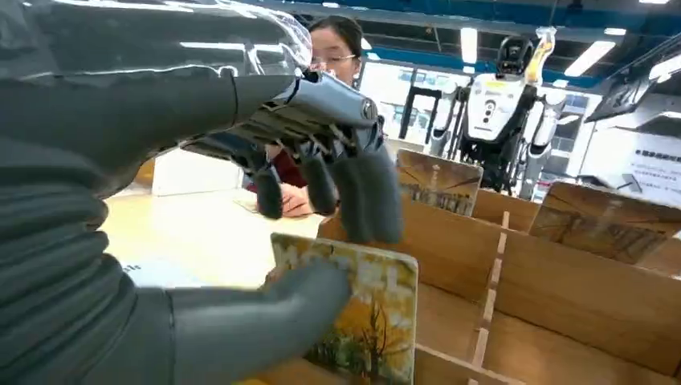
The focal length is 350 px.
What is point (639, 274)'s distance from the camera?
0.174 metres

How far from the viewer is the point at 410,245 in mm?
227

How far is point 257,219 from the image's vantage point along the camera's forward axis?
52.4cm

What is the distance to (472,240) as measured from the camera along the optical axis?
0.209 meters

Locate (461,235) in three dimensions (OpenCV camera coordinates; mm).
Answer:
(71, 25, 212)

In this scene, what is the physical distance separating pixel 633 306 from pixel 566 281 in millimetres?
32

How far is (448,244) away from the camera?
216 mm

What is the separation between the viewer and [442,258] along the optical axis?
0.218 meters

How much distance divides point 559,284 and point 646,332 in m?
0.044

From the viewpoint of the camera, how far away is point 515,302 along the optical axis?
201 mm

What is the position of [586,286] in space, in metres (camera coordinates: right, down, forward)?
(0.131, 0.050, 0.185)

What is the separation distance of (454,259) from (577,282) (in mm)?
66

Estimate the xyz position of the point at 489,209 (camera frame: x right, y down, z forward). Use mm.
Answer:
(95, 10, 227)

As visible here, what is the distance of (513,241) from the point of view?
19.8 cm

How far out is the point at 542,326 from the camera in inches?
7.79
